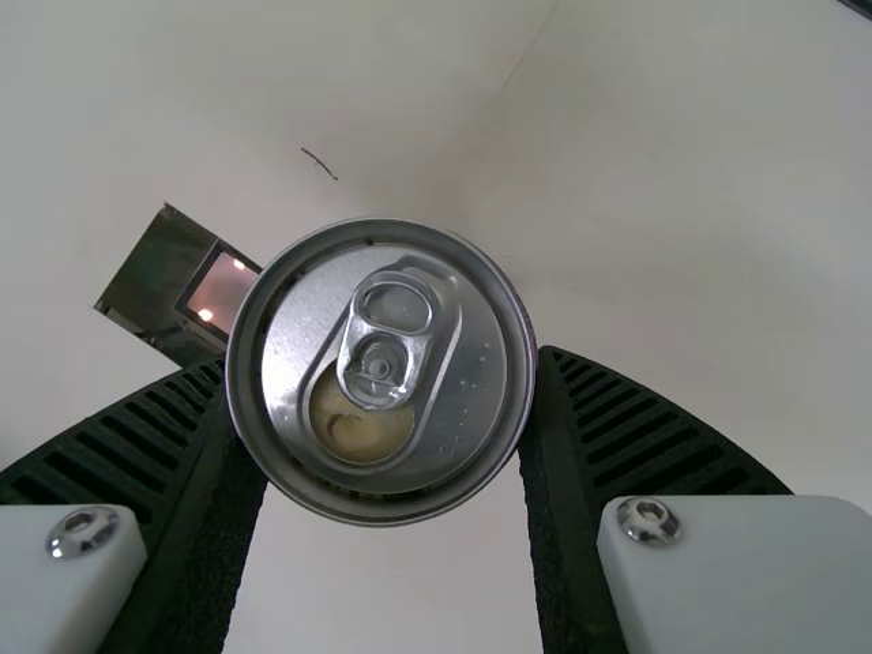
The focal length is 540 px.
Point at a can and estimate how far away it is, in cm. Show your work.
Position in the image: (469, 410)
Edge pixels: (232, 324), (525, 421)
Span in the image = sqrt((525 - 232)^2 + (421 - 324)^2) = 309 px
Real span ≈ 5.5 cm
Distance = focal length * real span / span in the image = 540 * 5.5 / 309 = 9.6 cm
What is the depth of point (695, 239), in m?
0.247
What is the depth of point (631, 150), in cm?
24.9
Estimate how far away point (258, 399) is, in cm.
9.5
